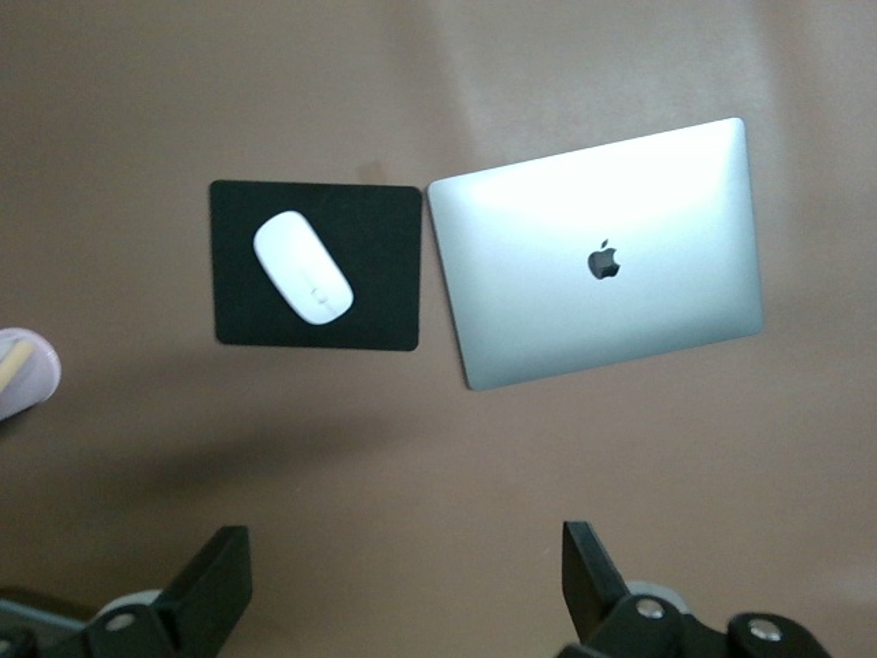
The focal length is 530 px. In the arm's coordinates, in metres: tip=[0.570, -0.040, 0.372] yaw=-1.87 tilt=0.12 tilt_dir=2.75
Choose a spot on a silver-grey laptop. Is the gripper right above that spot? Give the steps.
Silver-grey laptop: at (607, 254)
Going straight down, the gripper lands at: (436, 318)
Offset right in the picture ≈ 0.168 m
Offset up in the picture ≈ 0.061 m
Picture right, in the arm's axes = (cos(yaw), sin(yaw)) = (cos(-1.87), sin(-1.87)) = (-0.295, -0.956)
Picture up, in the arm's axes = (-sin(yaw), cos(yaw)) = (0.956, -0.295)
Move = offset right × picture right + offset up × picture up = 0.168 × (-0.295, -0.956) + 0.061 × (0.956, -0.295) = (0.009, -0.179) m
New position = tip + move = (0.570, -0.040) + (0.009, -0.179) = (0.579, -0.219) m
Length of the move = √(0.009² + (-0.179)²) = 0.179 m
Lined up (within 0.02 m)? 0.179 ≥ 0.02, so no
